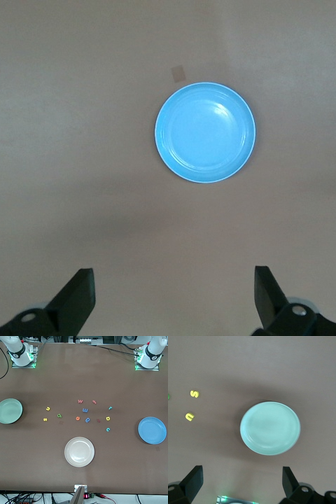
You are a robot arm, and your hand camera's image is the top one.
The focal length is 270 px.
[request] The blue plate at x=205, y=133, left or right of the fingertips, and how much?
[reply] right: 3.4 centimeters
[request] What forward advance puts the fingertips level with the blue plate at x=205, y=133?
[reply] 39.7 centimeters
